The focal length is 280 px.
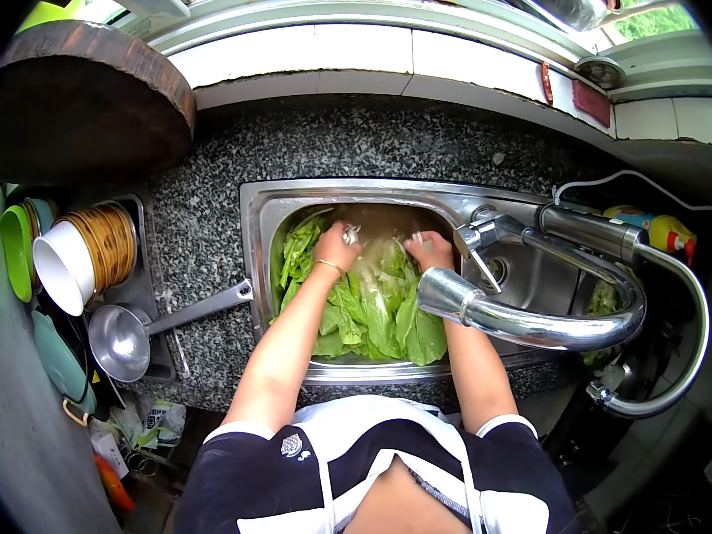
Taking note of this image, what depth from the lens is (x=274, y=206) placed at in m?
0.417

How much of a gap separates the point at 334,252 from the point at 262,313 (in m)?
0.165

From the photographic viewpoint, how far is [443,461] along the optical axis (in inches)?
8.03

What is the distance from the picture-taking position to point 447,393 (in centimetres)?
51.1

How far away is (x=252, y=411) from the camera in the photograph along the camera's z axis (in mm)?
274

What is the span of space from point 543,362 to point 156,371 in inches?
34.36

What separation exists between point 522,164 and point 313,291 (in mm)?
415

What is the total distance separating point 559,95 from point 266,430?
20.71 inches

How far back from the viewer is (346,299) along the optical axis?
1.696ft

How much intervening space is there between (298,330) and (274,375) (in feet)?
0.251

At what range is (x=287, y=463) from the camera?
0.641ft

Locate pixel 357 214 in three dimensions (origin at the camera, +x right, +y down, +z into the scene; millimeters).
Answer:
(3, -101, 520)

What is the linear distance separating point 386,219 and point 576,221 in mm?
351

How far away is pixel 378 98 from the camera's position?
306 millimetres

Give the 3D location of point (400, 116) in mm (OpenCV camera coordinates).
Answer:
(66, -226, 365)

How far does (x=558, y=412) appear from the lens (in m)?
0.720

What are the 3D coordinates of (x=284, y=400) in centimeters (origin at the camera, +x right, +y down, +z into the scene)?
(-9.6, 17.6, 32.3)

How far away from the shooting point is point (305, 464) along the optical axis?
0.194 m
